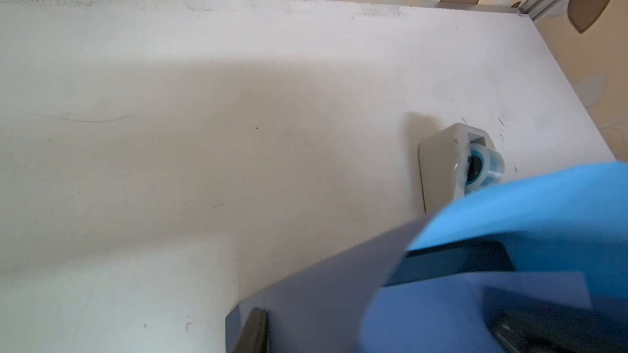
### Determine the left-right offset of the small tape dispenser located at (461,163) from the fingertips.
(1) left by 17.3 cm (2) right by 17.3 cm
2

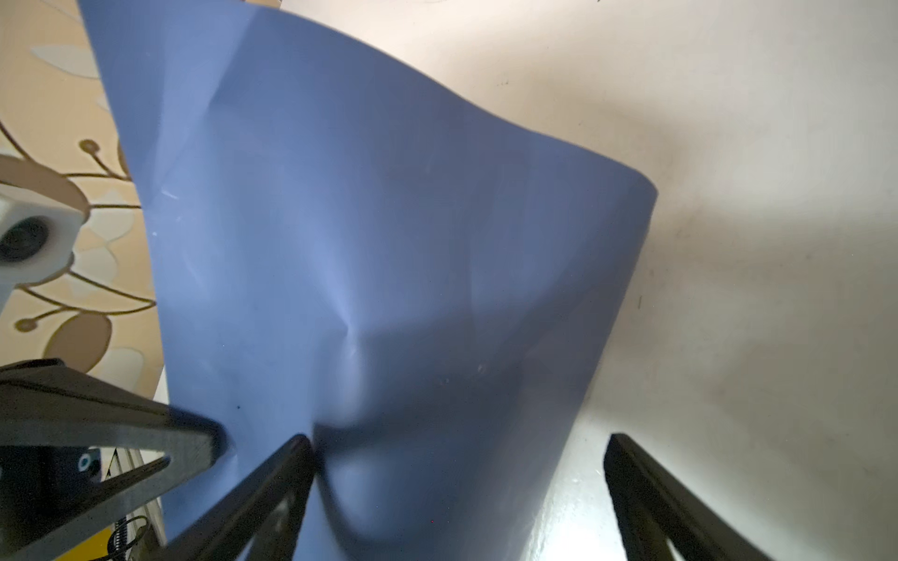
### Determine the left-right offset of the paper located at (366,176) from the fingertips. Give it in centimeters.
Left by 2.0 cm

